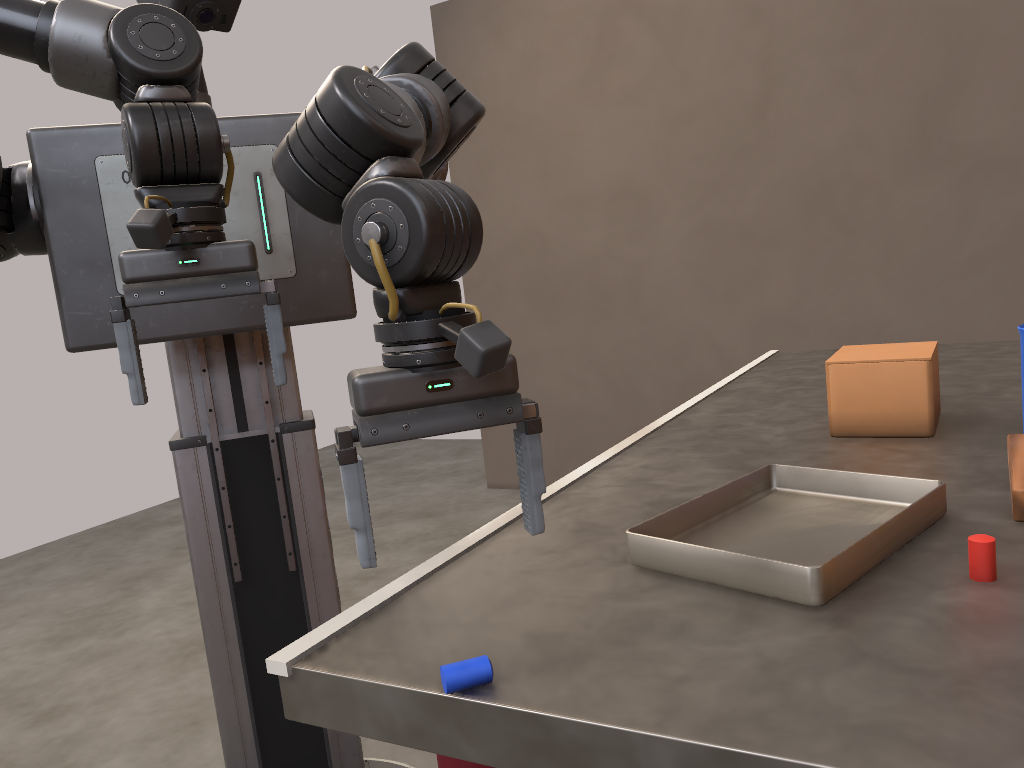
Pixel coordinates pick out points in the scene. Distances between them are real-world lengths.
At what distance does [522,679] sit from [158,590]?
3.13 metres

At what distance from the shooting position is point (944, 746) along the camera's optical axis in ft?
1.56

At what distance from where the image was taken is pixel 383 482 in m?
4.73

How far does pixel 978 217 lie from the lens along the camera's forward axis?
3.06 metres

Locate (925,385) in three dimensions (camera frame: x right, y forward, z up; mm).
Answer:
(572, 1154, -2)

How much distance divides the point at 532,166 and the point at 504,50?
547 millimetres

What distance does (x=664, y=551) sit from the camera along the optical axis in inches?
30.43

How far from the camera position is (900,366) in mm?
1166

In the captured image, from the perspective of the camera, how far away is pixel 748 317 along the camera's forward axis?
352.8cm

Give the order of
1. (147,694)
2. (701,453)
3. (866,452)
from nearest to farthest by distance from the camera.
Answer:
(866,452) < (701,453) < (147,694)

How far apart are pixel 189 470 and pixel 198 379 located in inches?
5.39

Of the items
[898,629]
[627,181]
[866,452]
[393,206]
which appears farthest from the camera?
[627,181]

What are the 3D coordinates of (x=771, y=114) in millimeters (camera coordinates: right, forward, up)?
(1041, 3346, 1081)

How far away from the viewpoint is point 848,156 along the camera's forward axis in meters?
3.23

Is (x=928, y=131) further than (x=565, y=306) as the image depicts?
No

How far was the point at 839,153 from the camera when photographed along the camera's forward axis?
10.659ft

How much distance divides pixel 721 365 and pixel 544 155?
1260mm

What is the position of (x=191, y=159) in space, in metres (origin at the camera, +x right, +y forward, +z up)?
(-0.271, 0.705, 0.190)

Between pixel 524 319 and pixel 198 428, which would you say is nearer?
pixel 198 428

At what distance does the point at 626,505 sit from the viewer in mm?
1011

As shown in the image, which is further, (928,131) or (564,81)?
(564,81)

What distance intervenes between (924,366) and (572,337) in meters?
2.82

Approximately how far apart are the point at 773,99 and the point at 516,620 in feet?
10.24
